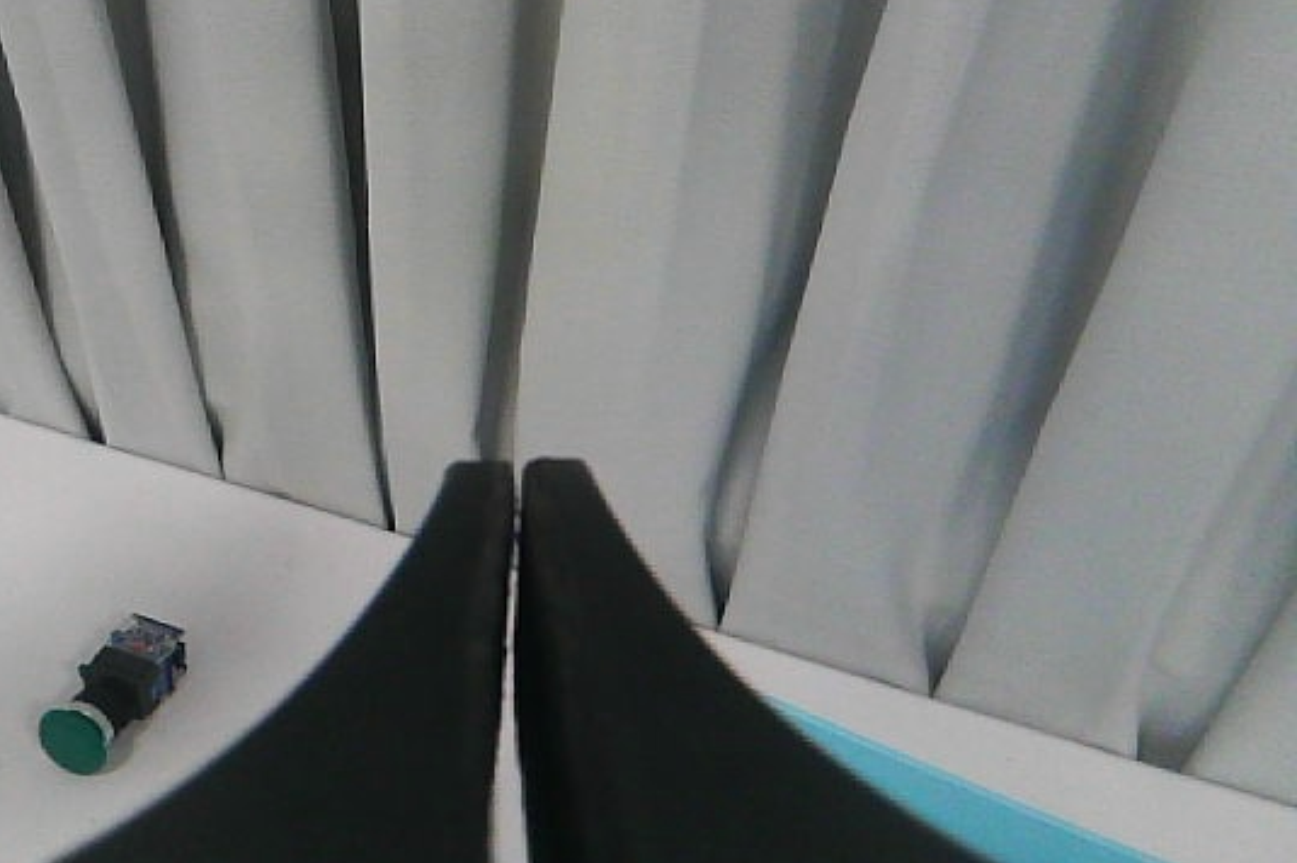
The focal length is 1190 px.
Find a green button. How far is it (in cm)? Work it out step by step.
Location: (76, 740)
Endpoints: (47, 711), (100, 764)
Span in the image = √((100 − 47)² + (764 − 711)²) = 75 px
True span ≈ 3.7 cm
Distance from the camera = focal length × true span ÷ span in the image = 1190 × 3.7 ÷ 75 = 58.7 cm
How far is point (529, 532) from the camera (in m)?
0.097
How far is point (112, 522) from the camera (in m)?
0.744
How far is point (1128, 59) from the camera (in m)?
0.463
